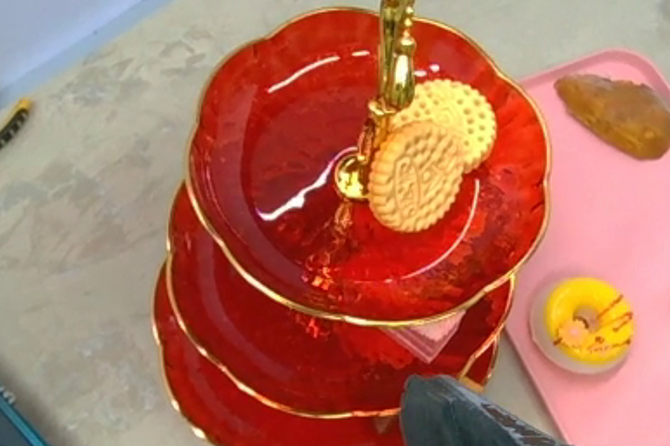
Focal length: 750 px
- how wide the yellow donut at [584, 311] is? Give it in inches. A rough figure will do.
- 3 inches
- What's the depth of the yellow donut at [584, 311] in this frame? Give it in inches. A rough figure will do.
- 21 inches
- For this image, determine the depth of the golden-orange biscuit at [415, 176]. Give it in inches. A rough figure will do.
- 12 inches
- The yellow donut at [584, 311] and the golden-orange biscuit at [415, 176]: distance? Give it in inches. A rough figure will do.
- 11 inches
